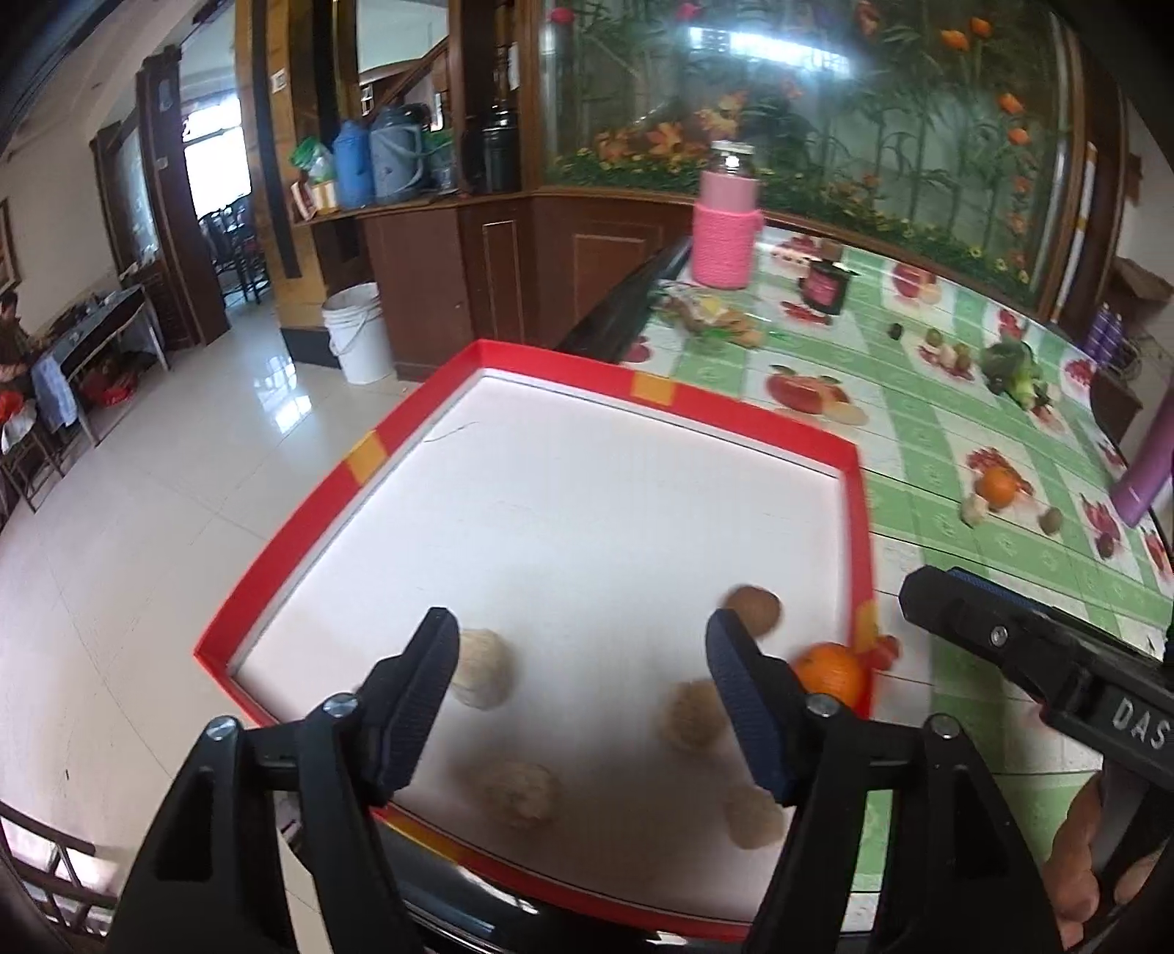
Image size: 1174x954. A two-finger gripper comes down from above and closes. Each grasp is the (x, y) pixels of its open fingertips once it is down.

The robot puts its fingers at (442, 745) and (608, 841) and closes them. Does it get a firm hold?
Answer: Yes

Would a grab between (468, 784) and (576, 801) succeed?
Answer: Yes

